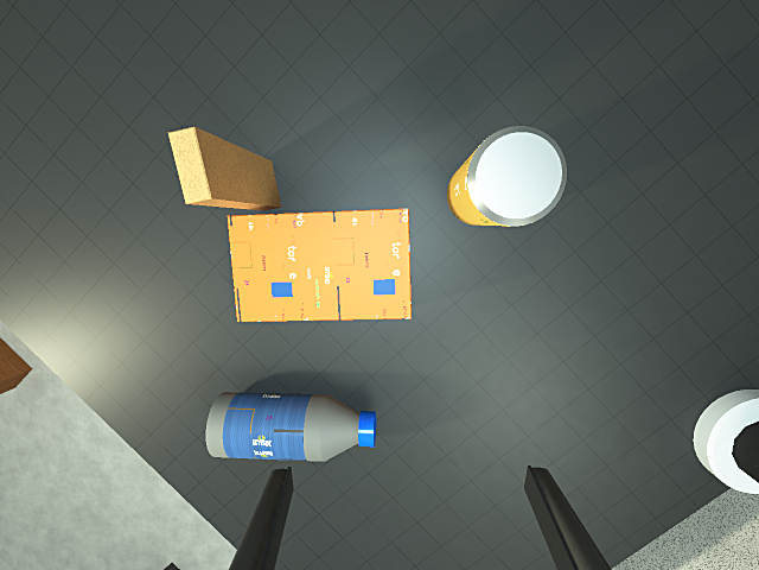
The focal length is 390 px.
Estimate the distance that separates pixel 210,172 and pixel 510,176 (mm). 173
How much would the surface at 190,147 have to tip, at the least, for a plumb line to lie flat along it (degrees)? 89
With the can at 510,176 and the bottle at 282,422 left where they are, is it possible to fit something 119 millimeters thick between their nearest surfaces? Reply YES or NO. YES
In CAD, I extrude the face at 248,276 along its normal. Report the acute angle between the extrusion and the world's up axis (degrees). 0
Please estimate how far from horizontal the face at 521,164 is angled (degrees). 0
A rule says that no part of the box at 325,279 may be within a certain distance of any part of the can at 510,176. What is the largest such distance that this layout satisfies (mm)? 34
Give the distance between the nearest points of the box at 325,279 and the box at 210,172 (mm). 5
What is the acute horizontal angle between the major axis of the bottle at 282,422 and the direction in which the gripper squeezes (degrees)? 0
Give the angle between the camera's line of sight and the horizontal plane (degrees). 80
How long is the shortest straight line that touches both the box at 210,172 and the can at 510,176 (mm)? 148
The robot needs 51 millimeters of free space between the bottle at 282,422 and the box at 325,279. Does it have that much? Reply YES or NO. YES
